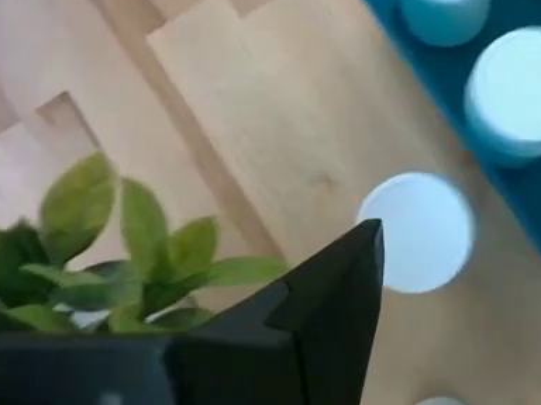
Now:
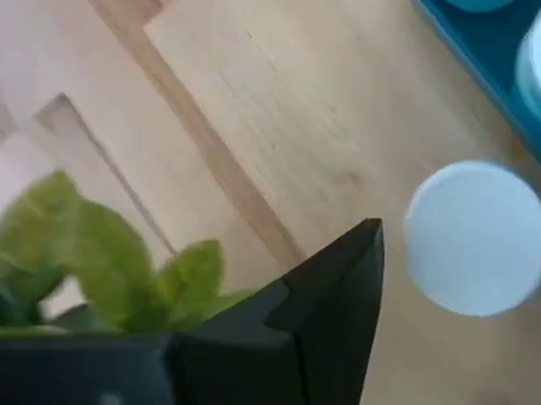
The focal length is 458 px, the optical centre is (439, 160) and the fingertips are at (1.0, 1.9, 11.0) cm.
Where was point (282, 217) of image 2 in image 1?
[260, 211]
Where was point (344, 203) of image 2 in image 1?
[316, 202]
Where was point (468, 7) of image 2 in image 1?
[433, 43]
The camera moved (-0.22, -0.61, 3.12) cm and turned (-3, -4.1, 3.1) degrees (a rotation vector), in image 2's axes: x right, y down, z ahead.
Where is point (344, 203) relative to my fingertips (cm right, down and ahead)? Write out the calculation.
In image 1: (316, 202)
Lens distortion: small
Corrected for the turn = (316, 202) rotated by (3, 4.1, -3.1) degrees = (353, 183)
Parallax in y = 183 - 203 = -20 px
Pixels from centre = 183 - 160 = 23 px
Depth = (focal length * move down - pixels from centre * move ahead) / parallax = (458 * (-0.61) - 23 * 3.12) / (-20) = (-279.38 - 71.76) / (-20) = -351.14 / (-20) = 17.6 cm
Right of the camera = (x - centre x) * depth / focal length = (344 - 439) * 17.6 / 458 = -3.7 cm
Down from the camera = (y - centre y) * depth / focal length = (203 - 160) * 17.6 / 458 = 1.7 cm
Offset = (right, down, depth) - fingertips = (-3.7, 1.7, 17.6) - (1.0, 1.9, 11.0) = (-4.7, -0.2, 6.6) cm
If I closed now, would that point be between the fingertips? no
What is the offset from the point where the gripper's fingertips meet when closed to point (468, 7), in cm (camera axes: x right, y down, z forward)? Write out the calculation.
In image 1: (433, 43)
Lens distortion: small
Corrected for the turn = (433, 43) rotated by (3, 4.1, -3.1) degrees = (459, 17)
Parallax in y = 17 - 7 = 10 px
Pixels from centre = 17 - 160 = -143 px
Depth = (focal length * move down - pixels from centre * move ahead) / parallax = (458 * (-0.61) - (-143) * 3.12) / 10 = (-279.38 - (-446.16)) / 10 = 166.78 / 10 = 16.7 cm
Right of the camera = (x - centre x) * depth / focal length = (468 - 439) * 16.7 / 458 = 1.1 cm
Down from the camera = (y - centre y) * depth / focal length = (7 - 160) * 16.7 / 458 = -5.6 cm
Offset = (right, down, depth) - fingertips = (1.1, -5.6, 16.7) - (1.0, 1.9, 11.0) = (0.1, -7.5, 5.7) cm
If I closed now, would that point be between the fingertips? no
